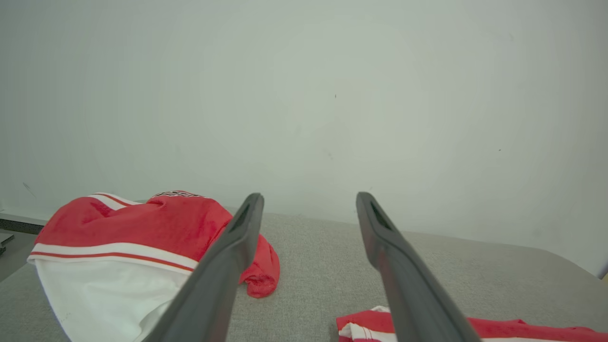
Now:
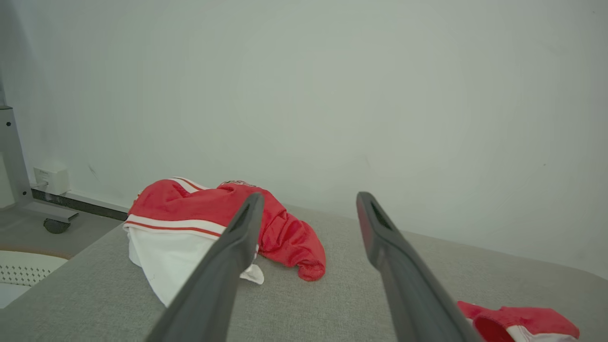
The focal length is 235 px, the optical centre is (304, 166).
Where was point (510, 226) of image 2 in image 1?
[469, 211]
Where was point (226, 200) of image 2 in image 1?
[154, 217]
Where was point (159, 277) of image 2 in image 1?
[73, 316]
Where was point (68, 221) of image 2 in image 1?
[2, 246]
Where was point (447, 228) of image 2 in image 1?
[411, 217]
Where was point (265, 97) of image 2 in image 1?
[217, 95]
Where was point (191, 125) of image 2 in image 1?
[136, 128]
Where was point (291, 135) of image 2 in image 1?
[249, 134]
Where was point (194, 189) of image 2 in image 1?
[121, 205]
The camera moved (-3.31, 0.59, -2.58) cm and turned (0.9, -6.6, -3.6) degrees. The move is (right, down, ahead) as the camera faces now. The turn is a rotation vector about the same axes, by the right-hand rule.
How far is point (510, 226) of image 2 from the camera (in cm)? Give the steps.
In image 1: (469, 211)
Lens distortion: small
Without the rotation = (469, 211) rotated by (-0.9, 6.6, 3.6) degrees = (510, 232)
Parallax in y = 232 - 226 = 6 px, too small to triangulate
Estimated depth ≈ 72.2 cm
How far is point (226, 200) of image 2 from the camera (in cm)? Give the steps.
In image 1: (154, 217)
Lens distortion: small
Without the rotation = (154, 217) rotated by (-0.9, 6.6, 3.6) degrees = (186, 209)
Parallax in x = 186 - 226 = -40 px
Pixels from centre = 186 - 304 = -118 px
Depth = (focal length * move right - pixels from centre * move ahead) / parallax = (235 * (-3.31) - (-118) * (-2.58)) / (-40) = (-777.85 - 304.44) / (-40) = -1082.29 / (-40) = 27.1 cm
